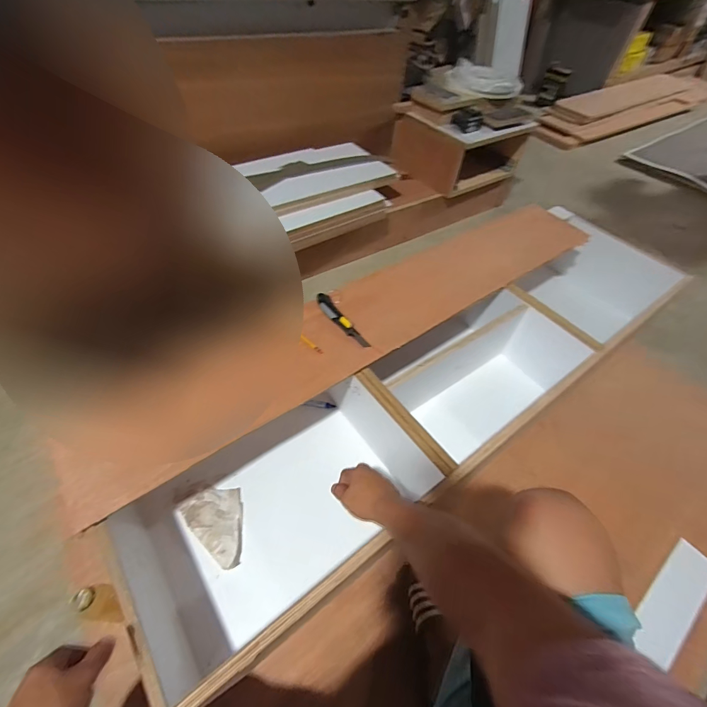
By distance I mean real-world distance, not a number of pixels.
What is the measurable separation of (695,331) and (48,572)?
1945 mm

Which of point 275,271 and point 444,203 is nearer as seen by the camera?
point 275,271

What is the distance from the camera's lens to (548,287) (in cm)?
145.2

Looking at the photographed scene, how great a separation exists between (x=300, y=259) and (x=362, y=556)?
0.977 m

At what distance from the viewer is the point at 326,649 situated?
67.8cm

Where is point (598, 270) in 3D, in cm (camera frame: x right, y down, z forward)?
(87.9, -29.7, 130.4)

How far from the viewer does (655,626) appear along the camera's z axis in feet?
2.551

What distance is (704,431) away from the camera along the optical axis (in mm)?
1043

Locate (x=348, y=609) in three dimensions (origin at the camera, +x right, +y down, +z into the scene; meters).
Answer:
(-0.010, 0.499, 0.710)

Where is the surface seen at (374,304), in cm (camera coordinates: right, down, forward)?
(5.3, -12.5, 92.1)

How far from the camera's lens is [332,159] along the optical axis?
4.632ft

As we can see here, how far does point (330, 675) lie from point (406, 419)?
0.481 meters

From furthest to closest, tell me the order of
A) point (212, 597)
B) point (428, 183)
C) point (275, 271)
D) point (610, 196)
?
1. point (610, 196)
2. point (428, 183)
3. point (275, 271)
4. point (212, 597)

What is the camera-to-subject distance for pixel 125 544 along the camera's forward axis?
2.032 ft

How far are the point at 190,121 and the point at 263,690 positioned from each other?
1.430 metres

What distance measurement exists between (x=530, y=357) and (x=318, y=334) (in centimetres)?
59.7

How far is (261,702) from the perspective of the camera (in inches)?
24.42

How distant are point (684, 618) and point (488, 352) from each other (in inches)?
27.67

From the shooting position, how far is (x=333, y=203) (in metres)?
1.265

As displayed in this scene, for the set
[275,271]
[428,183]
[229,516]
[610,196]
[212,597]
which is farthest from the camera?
[610,196]

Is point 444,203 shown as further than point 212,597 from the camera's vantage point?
Yes

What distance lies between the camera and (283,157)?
4.381 feet

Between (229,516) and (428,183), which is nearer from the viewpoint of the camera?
(229,516)
